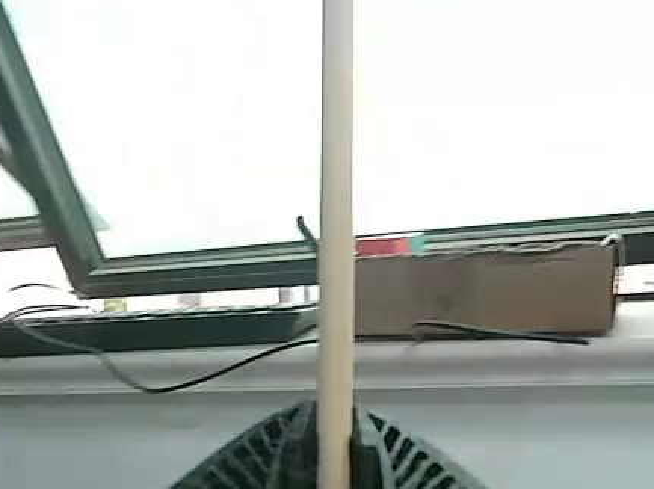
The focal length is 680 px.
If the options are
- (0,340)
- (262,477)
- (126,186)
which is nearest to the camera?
(262,477)

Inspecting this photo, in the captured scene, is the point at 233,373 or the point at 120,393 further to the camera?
the point at 120,393

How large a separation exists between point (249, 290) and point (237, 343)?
1.477 ft

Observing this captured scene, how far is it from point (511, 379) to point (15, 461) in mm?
403

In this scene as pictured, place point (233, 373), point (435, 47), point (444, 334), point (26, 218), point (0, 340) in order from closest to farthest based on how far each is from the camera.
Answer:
1. point (444, 334)
2. point (233, 373)
3. point (0, 340)
4. point (435, 47)
5. point (26, 218)

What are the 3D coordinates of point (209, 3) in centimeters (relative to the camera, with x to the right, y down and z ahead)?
(-13.3, -27.4, 81.2)

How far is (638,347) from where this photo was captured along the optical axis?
0.38 meters

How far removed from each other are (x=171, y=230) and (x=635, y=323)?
0.69 m

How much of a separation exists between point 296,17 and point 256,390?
47.5 centimetres

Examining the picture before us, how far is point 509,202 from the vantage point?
78.8cm

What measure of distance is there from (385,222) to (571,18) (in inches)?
12.04

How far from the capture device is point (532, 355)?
1.295 ft

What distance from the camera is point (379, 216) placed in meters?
0.84

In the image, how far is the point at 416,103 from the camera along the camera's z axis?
2.531 ft

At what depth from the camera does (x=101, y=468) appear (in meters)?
0.53

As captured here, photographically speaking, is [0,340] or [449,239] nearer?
[0,340]

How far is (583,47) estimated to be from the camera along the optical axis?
697 millimetres

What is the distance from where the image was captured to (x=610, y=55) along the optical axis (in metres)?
0.69

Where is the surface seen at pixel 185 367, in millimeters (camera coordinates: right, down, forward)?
(-97, 84, 471)

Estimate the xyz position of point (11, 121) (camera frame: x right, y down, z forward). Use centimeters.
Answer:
(-39.7, -15.4, 91.1)

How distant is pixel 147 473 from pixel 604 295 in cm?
35.8

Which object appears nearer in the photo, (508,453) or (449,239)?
(508,453)

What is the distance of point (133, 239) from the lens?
988 millimetres
